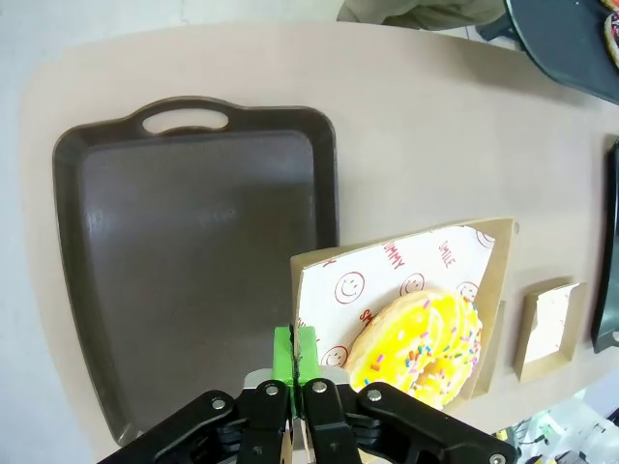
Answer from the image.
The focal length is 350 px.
<question>Which one is more in the foreground, the brown plastic tray seen at (193, 262) or the paper-lined cardboard box seen at (406, 266)?</question>
<answer>the paper-lined cardboard box</answer>
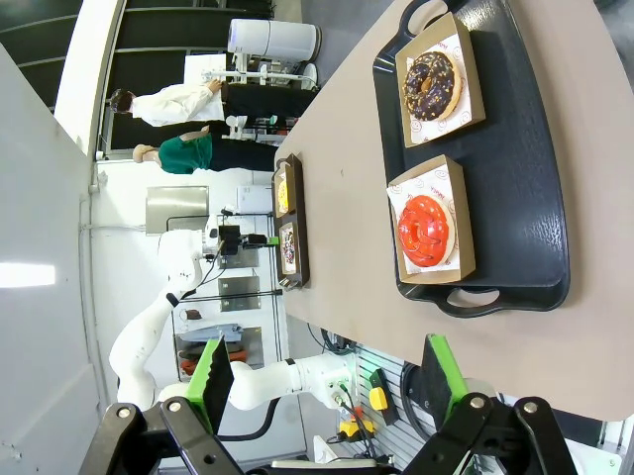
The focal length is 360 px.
<question>Which one is more in the foreground, the spot at (251, 282) or the white cabinet seen at (272, 41)?</question>
<answer>the white cabinet seen at (272, 41)</answer>
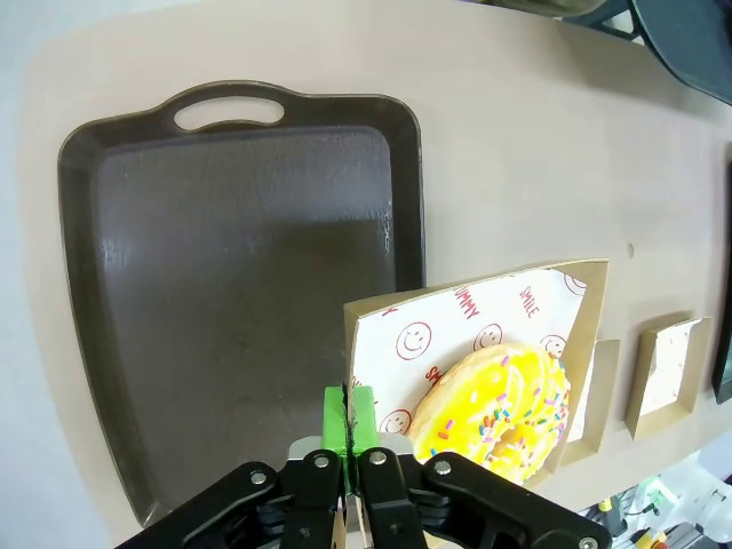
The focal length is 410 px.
<question>Which one is more in the foreground, the paper-lined cardboard box seen at (583, 332) or the spot at (299, 176)?</question>
<answer>the paper-lined cardboard box seen at (583, 332)</answer>
